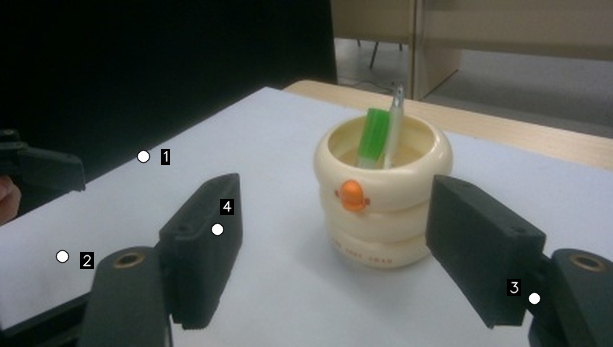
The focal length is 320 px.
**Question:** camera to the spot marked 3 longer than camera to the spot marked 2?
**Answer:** No.

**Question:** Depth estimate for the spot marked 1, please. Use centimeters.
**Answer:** 48.1

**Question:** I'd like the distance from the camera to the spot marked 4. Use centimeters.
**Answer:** 7.6

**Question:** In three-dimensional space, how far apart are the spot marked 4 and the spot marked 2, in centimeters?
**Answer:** 36.3

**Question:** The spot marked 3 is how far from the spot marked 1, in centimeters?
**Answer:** 51.3

